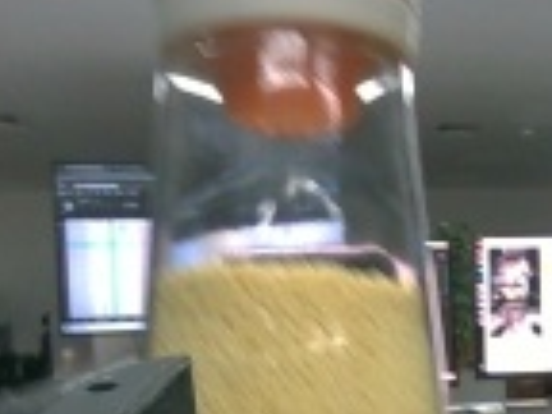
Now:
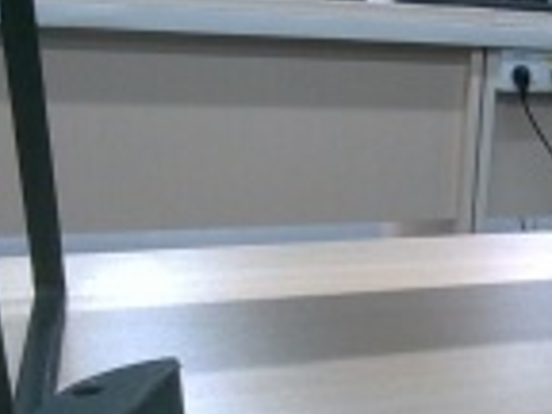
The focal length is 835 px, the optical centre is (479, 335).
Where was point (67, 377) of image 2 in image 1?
out of view
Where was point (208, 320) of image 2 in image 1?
out of view
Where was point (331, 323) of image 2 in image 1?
out of view
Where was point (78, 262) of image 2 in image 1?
out of view
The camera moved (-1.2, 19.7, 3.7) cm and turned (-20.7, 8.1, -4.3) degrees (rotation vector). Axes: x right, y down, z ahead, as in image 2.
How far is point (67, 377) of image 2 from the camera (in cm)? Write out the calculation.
In image 1: out of view, so can't triangulate
Estimated depth ≈ 30.6 cm
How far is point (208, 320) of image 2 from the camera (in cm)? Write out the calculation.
In image 1: out of view, so can't triangulate
Estimated depth ≈ 37.0 cm
